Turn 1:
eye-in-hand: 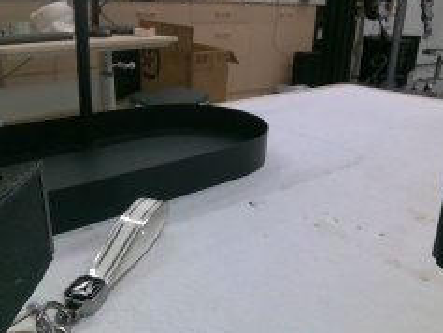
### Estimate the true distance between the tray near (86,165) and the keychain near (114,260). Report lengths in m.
0.16

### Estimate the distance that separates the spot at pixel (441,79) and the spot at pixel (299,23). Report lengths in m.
1.77

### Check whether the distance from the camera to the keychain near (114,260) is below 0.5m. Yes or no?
yes

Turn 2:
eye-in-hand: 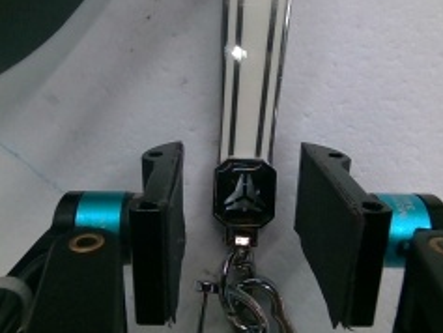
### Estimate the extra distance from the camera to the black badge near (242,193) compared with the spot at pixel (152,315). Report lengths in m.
0.02

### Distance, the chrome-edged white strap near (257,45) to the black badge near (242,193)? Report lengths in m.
0.04

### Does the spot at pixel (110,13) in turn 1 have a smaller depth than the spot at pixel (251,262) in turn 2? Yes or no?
no

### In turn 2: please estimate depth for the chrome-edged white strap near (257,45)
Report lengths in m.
0.10

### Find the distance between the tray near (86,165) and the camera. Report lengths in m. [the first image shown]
0.35

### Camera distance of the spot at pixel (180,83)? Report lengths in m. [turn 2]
0.11

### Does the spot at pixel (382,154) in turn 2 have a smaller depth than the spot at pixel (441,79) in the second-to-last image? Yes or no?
yes

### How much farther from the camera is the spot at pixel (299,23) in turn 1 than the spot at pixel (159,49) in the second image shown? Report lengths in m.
3.37

